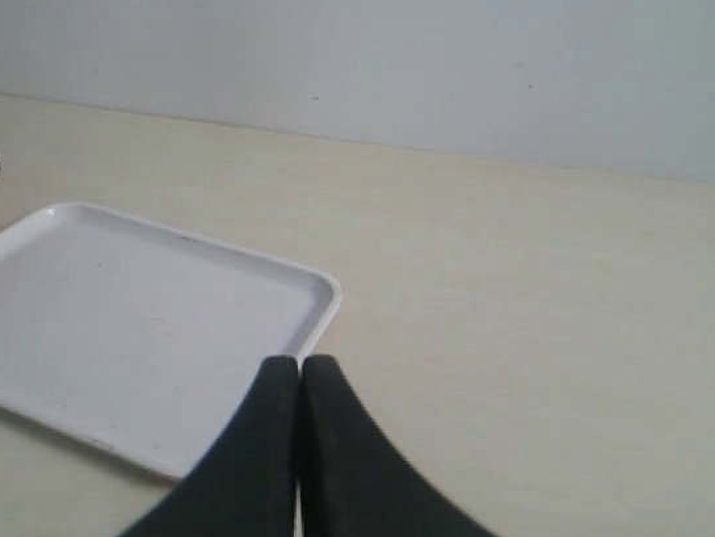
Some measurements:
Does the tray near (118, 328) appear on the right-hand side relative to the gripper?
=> no
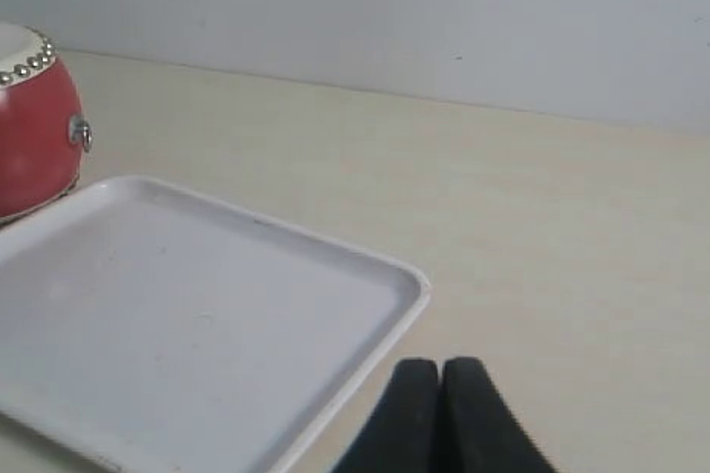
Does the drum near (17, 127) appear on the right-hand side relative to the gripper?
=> no
